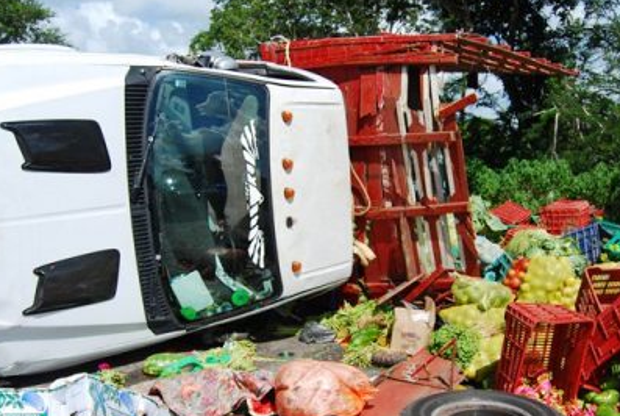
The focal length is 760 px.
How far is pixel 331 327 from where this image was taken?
22.6ft

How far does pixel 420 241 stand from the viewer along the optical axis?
24.2 feet

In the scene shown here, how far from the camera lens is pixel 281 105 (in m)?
6.33

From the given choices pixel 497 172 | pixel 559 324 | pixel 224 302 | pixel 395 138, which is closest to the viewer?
pixel 559 324

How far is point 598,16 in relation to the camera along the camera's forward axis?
55.4ft

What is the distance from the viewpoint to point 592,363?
16.5 feet

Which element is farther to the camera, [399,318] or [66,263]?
[399,318]

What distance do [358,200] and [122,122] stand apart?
2.73 m

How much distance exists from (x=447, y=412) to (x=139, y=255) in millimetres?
2416

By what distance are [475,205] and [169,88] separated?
538 cm

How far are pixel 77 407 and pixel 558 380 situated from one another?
3207 mm

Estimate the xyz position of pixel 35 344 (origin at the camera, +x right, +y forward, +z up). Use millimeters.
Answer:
(-1815, 5069, -906)

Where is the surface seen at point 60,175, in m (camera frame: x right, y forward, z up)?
(-1.64, 5.10, 0.21)

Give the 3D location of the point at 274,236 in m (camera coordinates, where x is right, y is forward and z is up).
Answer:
(-0.29, 6.20, -0.24)

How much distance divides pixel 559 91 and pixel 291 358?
11.2 m

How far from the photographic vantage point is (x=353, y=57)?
7.35 meters

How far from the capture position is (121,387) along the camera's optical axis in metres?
5.51

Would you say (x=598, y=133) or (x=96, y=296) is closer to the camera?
(x=96, y=296)

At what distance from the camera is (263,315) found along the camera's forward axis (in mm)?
7149

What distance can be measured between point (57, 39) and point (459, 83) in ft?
56.0

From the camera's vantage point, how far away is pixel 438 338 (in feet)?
19.7

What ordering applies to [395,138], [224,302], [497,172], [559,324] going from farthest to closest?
[497,172] → [395,138] → [224,302] → [559,324]

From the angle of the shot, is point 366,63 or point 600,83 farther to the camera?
point 600,83
